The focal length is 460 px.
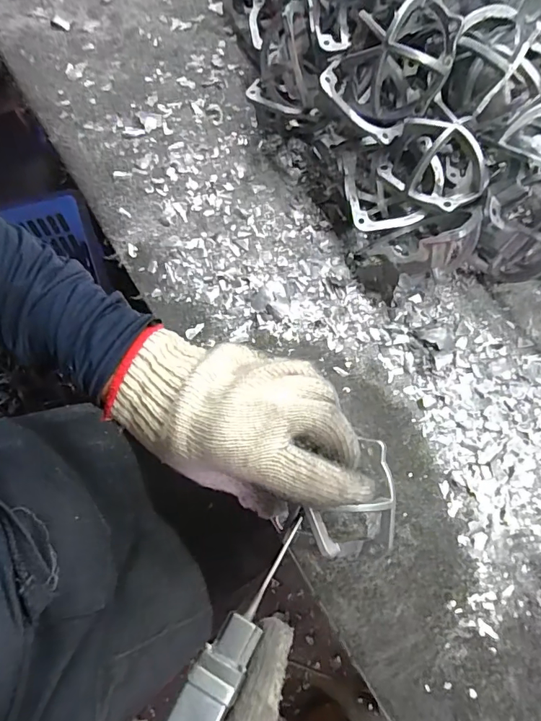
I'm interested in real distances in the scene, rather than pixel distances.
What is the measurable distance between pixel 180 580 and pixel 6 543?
16.8cm

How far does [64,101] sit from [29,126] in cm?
117.4

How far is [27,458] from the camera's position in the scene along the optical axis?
0.405 meters

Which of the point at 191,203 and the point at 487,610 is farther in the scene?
the point at 191,203

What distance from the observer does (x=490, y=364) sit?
0.391m

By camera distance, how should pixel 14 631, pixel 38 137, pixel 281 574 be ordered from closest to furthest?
pixel 14 631 < pixel 281 574 < pixel 38 137

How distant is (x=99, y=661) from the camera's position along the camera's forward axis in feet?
1.181

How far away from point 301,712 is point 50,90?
113.2 centimetres

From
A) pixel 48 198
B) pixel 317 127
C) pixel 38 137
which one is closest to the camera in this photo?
pixel 317 127

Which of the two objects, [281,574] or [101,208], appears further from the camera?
[281,574]

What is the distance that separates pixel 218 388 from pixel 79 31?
0.496 m

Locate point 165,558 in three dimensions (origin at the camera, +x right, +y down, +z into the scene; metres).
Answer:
(-0.104, 0.195, 0.427)

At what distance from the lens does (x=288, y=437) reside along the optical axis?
0.264 m

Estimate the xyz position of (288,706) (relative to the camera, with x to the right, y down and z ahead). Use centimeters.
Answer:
(3.7, 73.5, 91.3)

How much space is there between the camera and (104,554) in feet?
1.221

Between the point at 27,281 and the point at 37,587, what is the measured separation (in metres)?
0.218

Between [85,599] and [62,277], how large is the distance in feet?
0.830

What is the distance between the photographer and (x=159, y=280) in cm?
41.0

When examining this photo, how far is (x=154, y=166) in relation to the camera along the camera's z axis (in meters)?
0.459

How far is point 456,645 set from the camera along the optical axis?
302 millimetres

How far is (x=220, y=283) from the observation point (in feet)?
1.349

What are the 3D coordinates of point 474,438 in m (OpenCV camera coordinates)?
(0.157, 0.063, 0.362)

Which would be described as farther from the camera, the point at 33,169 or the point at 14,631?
the point at 33,169
